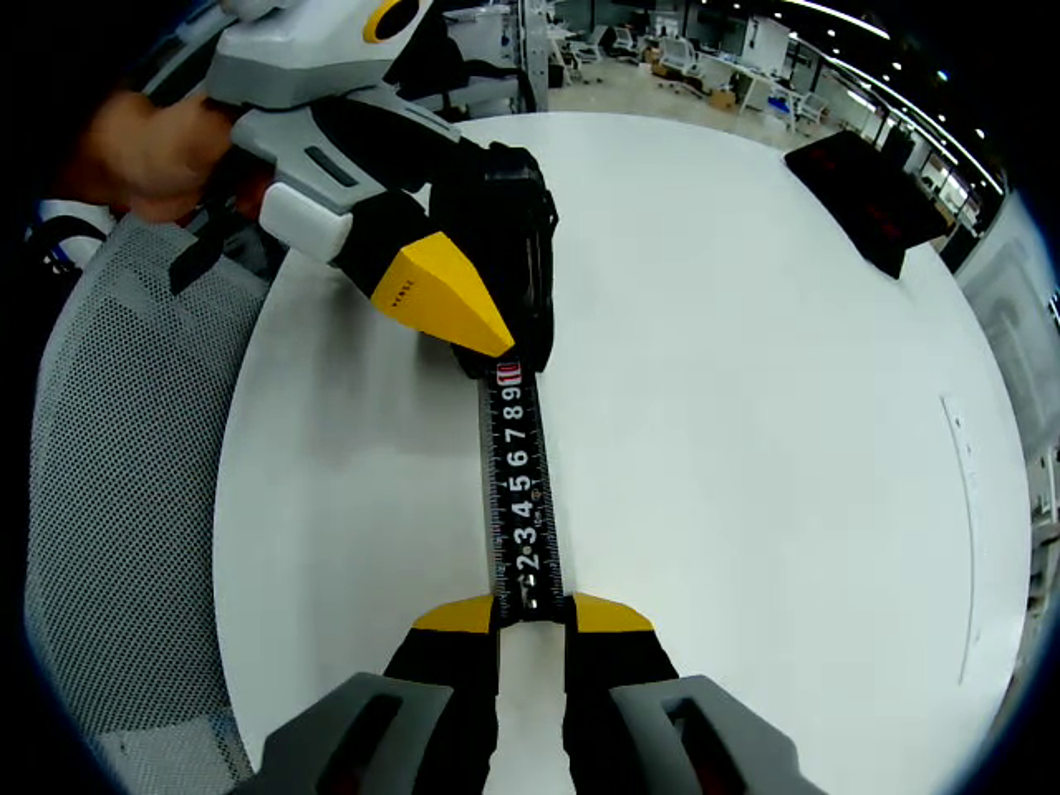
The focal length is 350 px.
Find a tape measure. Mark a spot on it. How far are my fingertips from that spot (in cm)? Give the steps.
Where the fingertips would meet: pixel (544, 582), depth ≈ 12.5 cm
Tape measure: pixel (520, 520), depth ≈ 11.6 cm
Forward = object depth − fingertip depth = 11.6 − 12.5 = -0.9 cm
Right of the fingertips ≈ -0.9 cm
Down from the fingertips ≈ -2.8 cm
Straight-line distance = √(forward² + right² + down²) = √((-0.9)² + (-0.9)² + (-2.8)²) = 3.1 cm
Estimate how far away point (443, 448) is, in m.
0.152
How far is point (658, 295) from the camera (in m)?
0.179
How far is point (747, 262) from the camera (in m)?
0.190
